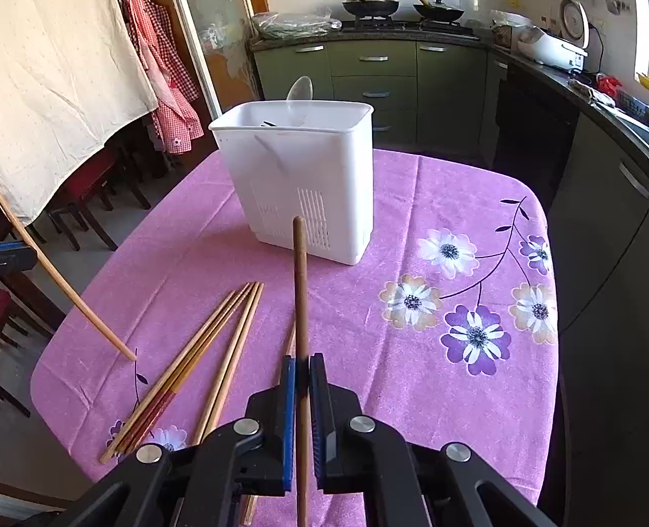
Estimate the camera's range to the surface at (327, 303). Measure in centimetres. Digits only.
30.2

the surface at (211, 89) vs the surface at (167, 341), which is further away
surface at (211, 89)

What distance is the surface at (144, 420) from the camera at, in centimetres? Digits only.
22.7

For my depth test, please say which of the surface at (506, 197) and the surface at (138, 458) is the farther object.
surface at (506, 197)

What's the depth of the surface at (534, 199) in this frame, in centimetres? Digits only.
38.3

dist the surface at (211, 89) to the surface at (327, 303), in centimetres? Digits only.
116.5

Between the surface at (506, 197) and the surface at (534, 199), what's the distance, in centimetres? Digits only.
5.4

